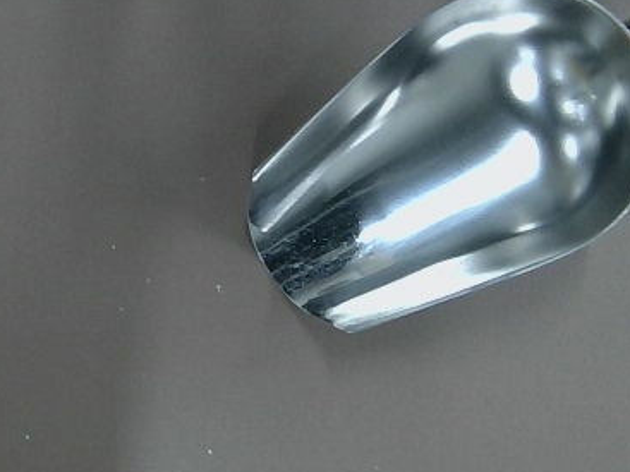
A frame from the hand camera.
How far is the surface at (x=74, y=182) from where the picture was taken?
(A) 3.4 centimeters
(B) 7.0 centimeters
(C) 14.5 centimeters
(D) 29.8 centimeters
(D) 29.8 centimeters
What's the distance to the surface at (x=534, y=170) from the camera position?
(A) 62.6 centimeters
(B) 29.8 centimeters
(B) 29.8 centimeters
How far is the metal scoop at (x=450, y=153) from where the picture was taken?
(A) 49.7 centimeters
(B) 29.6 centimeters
(B) 29.6 centimeters
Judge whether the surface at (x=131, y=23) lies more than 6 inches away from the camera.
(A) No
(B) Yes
(B) Yes
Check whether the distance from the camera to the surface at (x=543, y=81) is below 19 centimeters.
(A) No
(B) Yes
(A) No
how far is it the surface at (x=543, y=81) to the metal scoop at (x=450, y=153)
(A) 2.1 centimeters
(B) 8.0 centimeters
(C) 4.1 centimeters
(C) 4.1 centimeters
